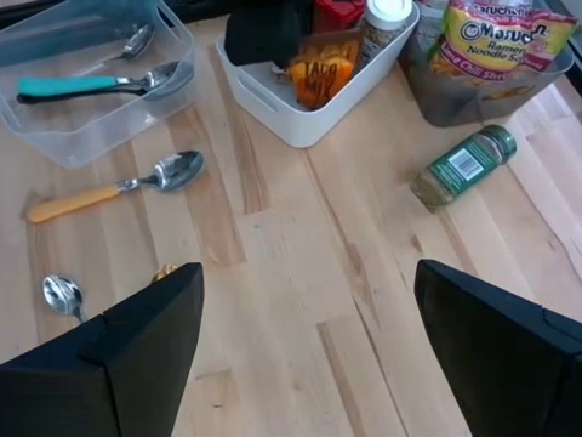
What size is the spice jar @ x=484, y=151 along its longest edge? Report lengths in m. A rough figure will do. 0.12 m
